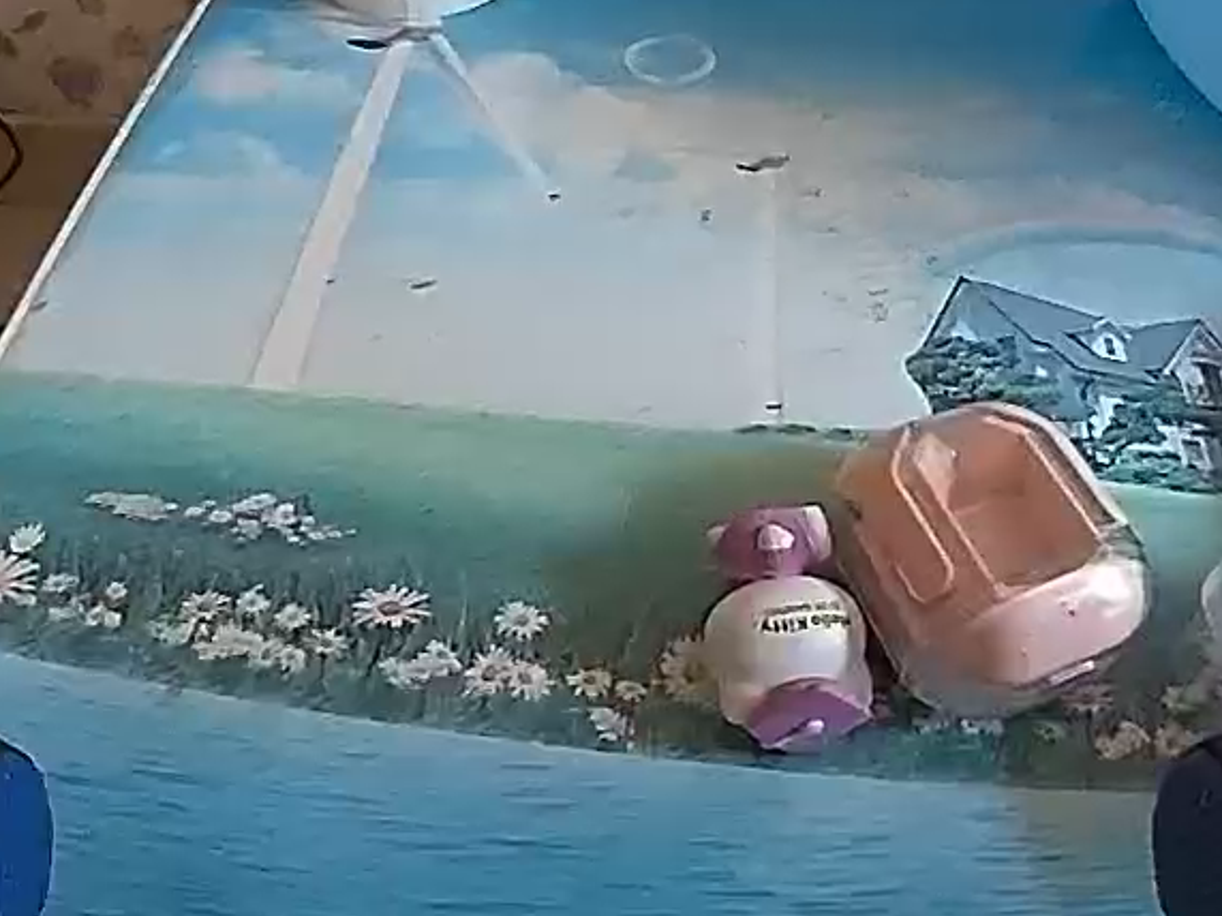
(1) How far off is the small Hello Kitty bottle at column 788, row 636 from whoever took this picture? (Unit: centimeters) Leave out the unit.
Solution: 18
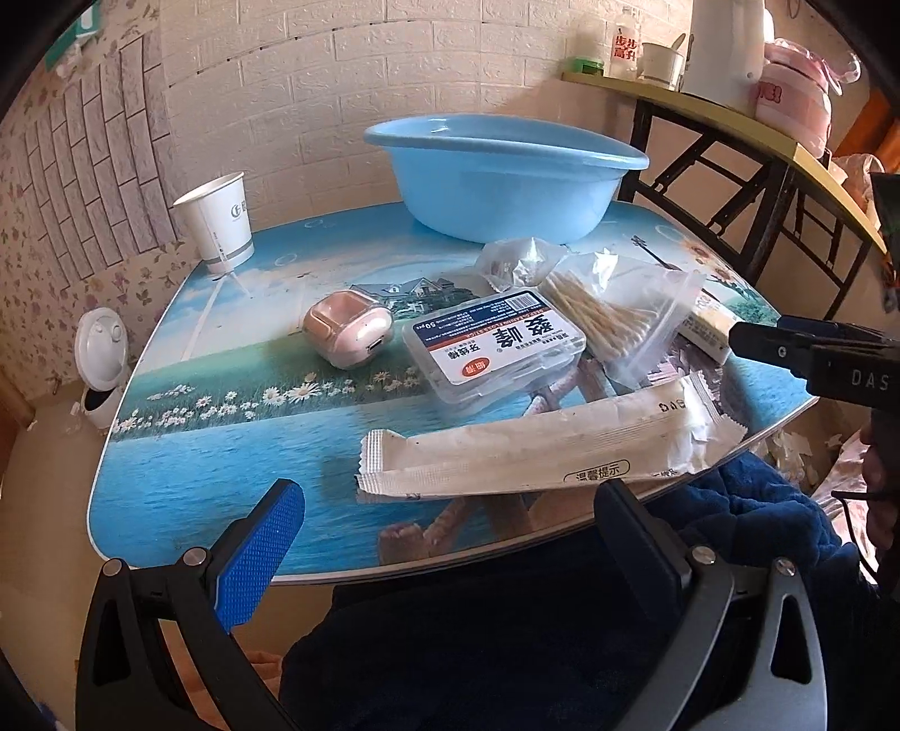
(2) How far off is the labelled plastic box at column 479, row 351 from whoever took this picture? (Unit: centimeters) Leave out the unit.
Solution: 15
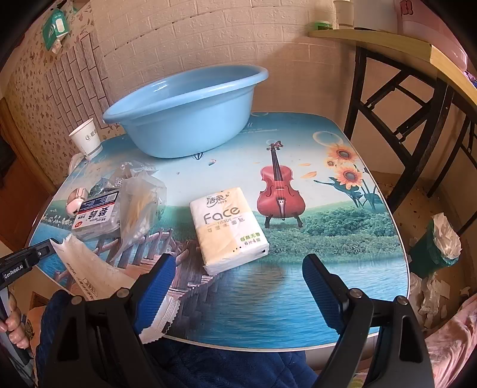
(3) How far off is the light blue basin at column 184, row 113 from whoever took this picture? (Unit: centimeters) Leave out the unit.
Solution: 17
